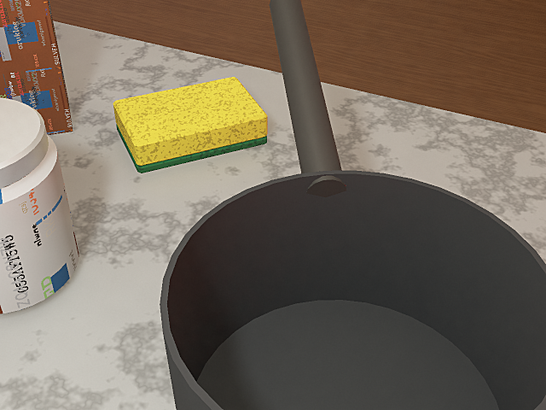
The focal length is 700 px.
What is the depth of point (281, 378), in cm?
37.2
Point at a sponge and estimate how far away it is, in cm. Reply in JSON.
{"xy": [189, 124], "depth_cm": 52.2}
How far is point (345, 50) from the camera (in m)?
2.398
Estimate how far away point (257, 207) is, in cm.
35.7
